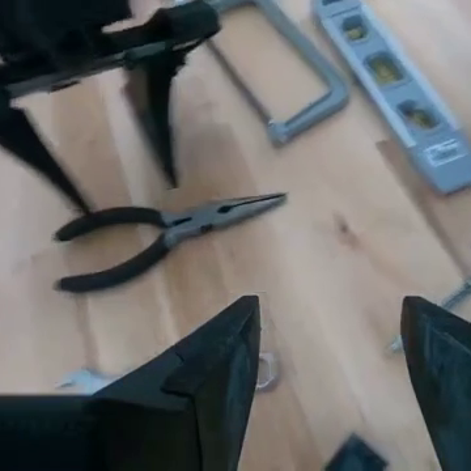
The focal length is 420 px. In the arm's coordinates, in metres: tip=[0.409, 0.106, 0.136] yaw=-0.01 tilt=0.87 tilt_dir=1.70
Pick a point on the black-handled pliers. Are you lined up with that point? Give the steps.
Black-handled pliers: pixel (219, 215)
Going straight down, the gripper lands at: (353, 394)
Gap right in the picture ≈ -0.081 m
Gap up in the picture ≈ 0.112 m
Picture right, in the arm's axes = (cos(yaw), sin(yaw)) = (cos(-0.01), sin(-0.01)) = (1.000, -0.010)
Picture up, in the arm's axes = (-sin(yaw), cos(yaw)) = (0.010, 1.000)
Move = gap right × picture right + gap up × picture up = -0.081 × (1.000, -0.010) + 0.112 × (0.010, 1.000) = (-0.080, 0.113) m
Target = tip + move = (0.409, 0.106) + (-0.080, 0.113) = (0.329, 0.219) m
Distance to move = √((-0.080)² + 0.113²) = 0.138 m
Lined up (within 0.02 m)? 0.138 ≥ 0.02, so no
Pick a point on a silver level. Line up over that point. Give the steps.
Silver level: pixel (419, 118)
Going straight down, the gripper lands at: (353, 394)
Gap right in the picture ≈ 0.059 m
Gap up in the picture ≈ 0.185 m
Picture right, in the arm's axes = (cos(yaw), sin(yaw)) = (cos(-0.01), sin(-0.01)) = (1.000, -0.010)
Picture up, in the arm's axes = (-sin(yaw), cos(yaw)) = (0.010, 1.000)
Move = gap right × picture right + gap up × picture up = 0.059 × (1.000, -0.010) + 0.185 × (0.010, 1.000) = (0.061, 0.184) m
Target = tip + move = (0.409, 0.106) + (0.061, 0.184) = (0.470, 0.290) m
Distance to move = √(0.061² + 0.184²) = 0.194 m
Lined up already (within 0.02 m)? 0.194 ≥ 0.02, so no
